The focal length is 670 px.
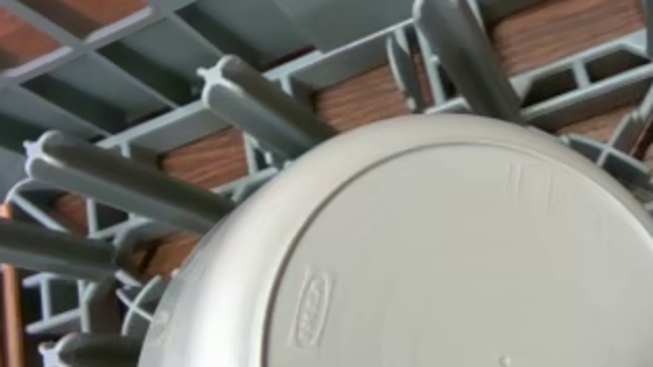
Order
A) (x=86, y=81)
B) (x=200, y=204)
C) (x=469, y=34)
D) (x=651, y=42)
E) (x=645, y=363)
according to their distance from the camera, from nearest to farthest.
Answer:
(x=645, y=363)
(x=469, y=34)
(x=651, y=42)
(x=200, y=204)
(x=86, y=81)

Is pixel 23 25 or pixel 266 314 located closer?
pixel 266 314

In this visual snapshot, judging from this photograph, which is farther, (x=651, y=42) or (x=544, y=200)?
(x=651, y=42)

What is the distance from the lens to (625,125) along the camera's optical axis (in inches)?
7.29

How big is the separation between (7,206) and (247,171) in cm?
10.2

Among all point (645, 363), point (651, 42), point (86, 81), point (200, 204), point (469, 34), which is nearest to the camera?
point (645, 363)

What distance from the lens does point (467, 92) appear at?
176 mm

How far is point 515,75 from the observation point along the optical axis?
22.1 cm

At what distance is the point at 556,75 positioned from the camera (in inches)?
8.03

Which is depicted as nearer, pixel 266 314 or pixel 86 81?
pixel 266 314

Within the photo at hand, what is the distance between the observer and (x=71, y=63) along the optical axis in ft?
0.775

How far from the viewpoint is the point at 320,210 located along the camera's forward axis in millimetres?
109

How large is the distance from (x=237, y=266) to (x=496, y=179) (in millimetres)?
45

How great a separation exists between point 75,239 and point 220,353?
158 millimetres

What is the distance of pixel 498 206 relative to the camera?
0.361 feet

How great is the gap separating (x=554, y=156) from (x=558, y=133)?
9.6cm

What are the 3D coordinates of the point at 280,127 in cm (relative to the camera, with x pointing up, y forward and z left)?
(1.3, 17.1, 1.0)

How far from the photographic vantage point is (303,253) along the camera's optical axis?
0.347 ft

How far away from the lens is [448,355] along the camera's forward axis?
9.9 cm

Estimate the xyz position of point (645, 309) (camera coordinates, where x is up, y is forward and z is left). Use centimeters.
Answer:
(-2.1, 10.5, -5.3)

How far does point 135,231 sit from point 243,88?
0.400 ft

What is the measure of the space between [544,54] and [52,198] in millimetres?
204

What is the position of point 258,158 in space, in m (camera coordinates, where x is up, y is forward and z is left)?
(0.008, 0.245, 0.023)
